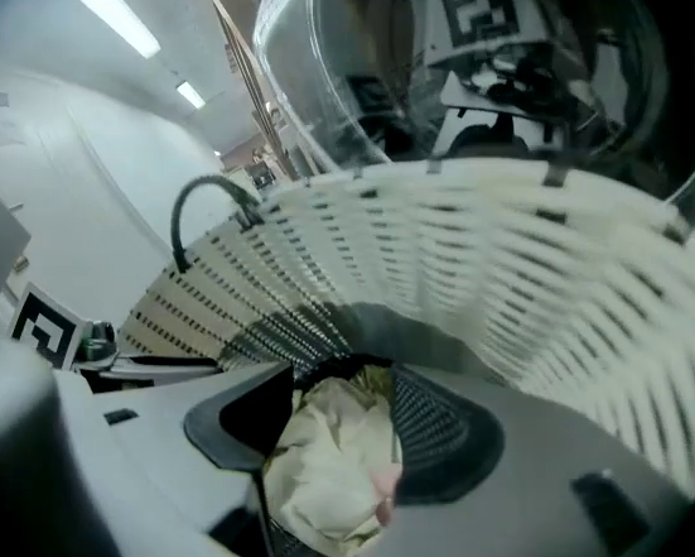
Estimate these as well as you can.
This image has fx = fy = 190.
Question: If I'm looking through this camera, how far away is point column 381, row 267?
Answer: Roughly 13.7 centimetres from the viewpoint.

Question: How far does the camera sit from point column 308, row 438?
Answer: I'd say 22.7 centimetres.

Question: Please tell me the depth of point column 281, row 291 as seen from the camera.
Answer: About 21.6 centimetres.

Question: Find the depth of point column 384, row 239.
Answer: It's about 11.4 centimetres away.

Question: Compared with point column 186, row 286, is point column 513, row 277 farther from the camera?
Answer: No.

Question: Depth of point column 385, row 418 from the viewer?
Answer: It's roughly 22.7 centimetres from the lens.

